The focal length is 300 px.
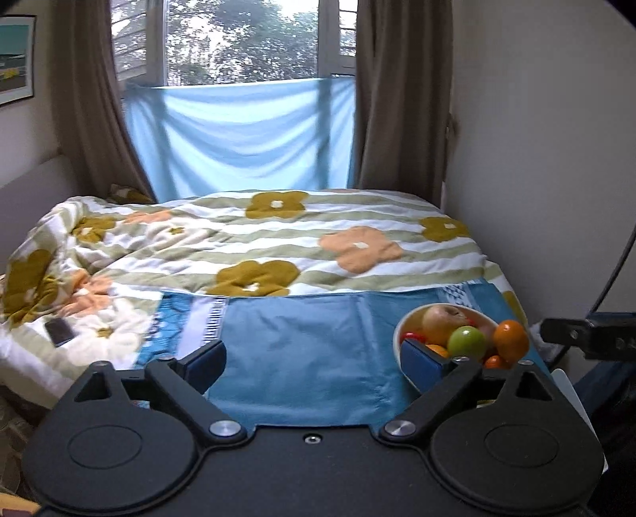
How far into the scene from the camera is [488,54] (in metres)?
0.845

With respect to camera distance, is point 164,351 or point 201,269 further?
point 201,269

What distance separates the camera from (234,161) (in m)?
1.545

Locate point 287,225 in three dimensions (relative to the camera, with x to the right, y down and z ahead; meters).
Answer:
(-0.100, -0.194, 1.137)

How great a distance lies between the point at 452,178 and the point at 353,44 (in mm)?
909

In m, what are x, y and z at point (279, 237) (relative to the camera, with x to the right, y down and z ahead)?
(-0.121, -0.137, 1.057)

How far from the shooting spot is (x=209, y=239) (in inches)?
42.11

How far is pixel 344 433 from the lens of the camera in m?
0.063

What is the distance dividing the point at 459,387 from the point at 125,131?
5.944 feet

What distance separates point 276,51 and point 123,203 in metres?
1.190

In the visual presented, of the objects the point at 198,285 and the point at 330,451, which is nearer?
the point at 330,451

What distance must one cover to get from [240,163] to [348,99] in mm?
702

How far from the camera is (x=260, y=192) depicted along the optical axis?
135.7 cm

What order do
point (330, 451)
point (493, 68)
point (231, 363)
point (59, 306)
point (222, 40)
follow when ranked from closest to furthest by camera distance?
point (330, 451)
point (231, 363)
point (59, 306)
point (493, 68)
point (222, 40)

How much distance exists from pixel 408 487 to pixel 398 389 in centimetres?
34.8

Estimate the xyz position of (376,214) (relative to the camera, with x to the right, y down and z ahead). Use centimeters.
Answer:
(26.5, -25.8, 120.9)

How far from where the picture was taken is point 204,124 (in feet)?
4.599

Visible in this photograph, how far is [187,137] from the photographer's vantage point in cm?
142.3

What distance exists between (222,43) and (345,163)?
100.6 centimetres

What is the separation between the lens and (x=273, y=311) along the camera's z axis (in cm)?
49.2

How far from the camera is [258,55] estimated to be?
123.2 cm

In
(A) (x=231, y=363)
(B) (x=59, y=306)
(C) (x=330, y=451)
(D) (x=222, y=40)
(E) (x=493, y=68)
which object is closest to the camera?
(C) (x=330, y=451)

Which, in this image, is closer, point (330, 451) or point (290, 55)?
point (330, 451)
